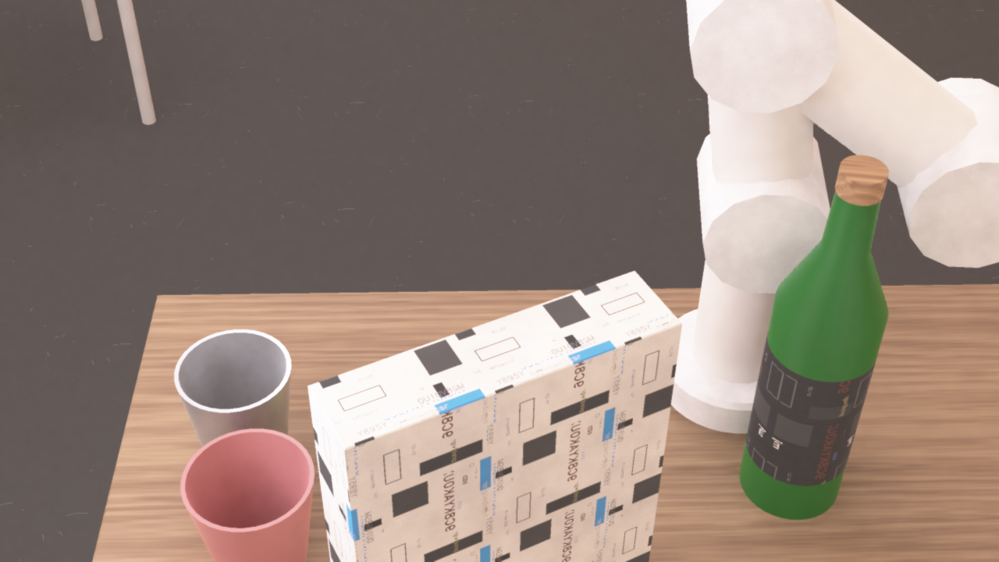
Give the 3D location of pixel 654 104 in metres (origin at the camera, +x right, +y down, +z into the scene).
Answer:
(0.336, -0.383, 2.831)

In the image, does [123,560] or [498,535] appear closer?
[498,535]

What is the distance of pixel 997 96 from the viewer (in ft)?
3.014

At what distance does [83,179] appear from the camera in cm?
261.4

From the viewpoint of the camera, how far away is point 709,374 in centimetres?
104.9

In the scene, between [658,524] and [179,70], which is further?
[179,70]

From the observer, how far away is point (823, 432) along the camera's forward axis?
3.014 feet

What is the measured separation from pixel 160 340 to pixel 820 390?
560 mm

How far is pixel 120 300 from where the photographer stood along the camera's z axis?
2.351 m

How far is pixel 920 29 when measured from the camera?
307.2 cm

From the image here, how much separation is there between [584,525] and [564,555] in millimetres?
26

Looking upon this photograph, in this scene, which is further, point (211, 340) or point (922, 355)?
point (922, 355)

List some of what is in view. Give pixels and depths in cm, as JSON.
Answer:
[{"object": "cup", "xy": [235, 383], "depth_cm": 101.5}]

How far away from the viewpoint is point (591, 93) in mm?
2860

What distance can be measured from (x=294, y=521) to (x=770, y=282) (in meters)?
0.378

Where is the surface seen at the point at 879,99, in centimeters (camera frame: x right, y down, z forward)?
(24.8, -11.9, 85.4)

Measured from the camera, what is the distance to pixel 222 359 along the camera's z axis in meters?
0.999

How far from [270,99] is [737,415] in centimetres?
199.1
